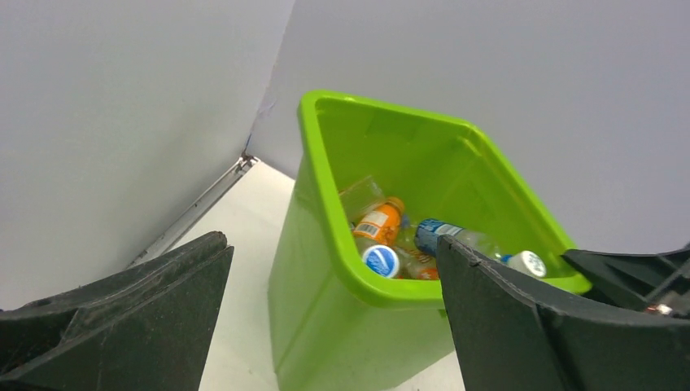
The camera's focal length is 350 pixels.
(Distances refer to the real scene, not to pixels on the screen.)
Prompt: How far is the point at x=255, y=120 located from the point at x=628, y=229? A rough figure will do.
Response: 870 mm.

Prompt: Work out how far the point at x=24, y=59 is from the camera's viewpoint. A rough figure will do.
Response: 246 mm.

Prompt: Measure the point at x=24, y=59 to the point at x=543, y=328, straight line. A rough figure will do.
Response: 342 mm.

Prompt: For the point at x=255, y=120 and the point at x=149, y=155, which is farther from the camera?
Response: The point at x=255, y=120.

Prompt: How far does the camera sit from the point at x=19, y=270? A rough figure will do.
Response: 356 mm.

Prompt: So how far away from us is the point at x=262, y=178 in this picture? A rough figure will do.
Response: 853 mm.

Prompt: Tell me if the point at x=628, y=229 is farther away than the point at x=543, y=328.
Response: Yes.

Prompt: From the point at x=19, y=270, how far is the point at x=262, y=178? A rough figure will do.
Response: 530 mm.

